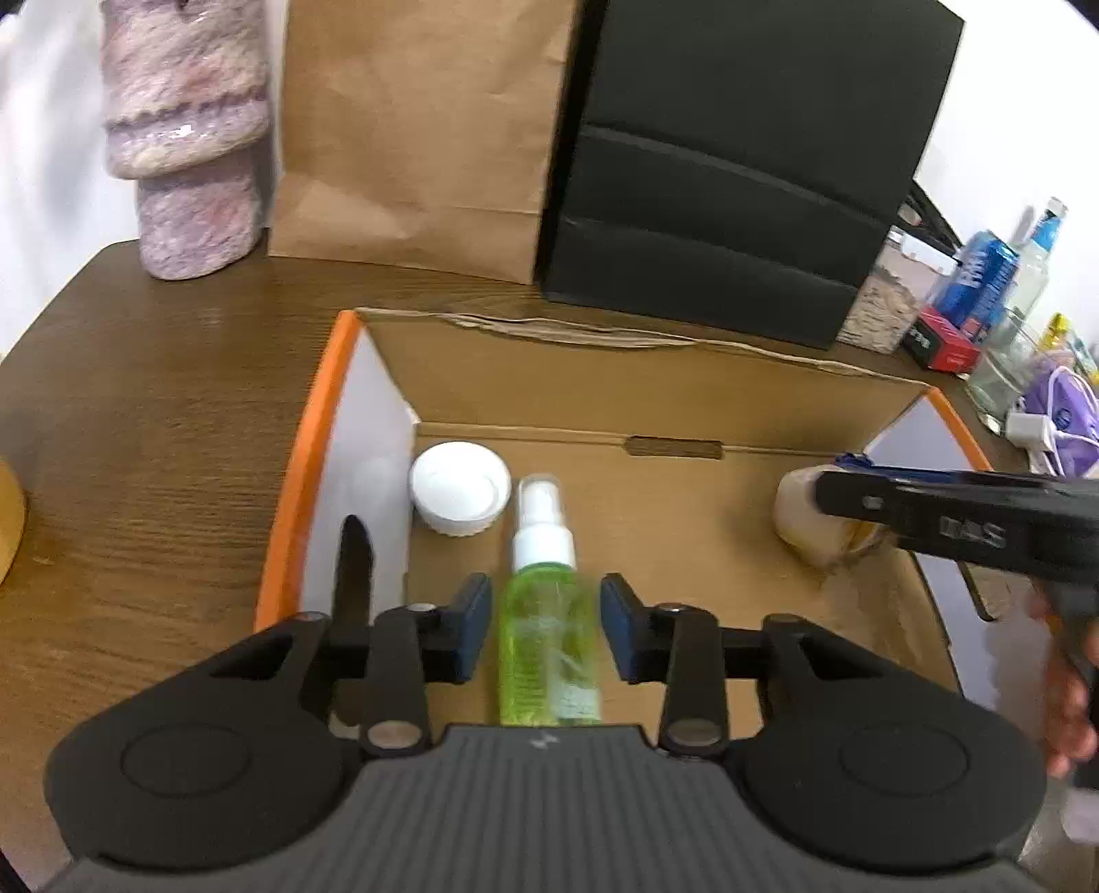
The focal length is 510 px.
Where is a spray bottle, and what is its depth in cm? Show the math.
Position in the image: (545, 617)
Endpoints: (501, 603), (586, 599)
Size in pixels = √((586 − 501)² + (603 − 599)²) = 85 px
Physical size ≈ 2.9 cm
Distance = focal length × physical size / size in pixels = 510 × 2.9 / 85 = 17.4 cm
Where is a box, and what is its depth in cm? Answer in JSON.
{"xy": [313, 441], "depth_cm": 13.9}
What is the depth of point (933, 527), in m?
0.120
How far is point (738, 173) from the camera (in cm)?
28.4
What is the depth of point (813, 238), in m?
0.316
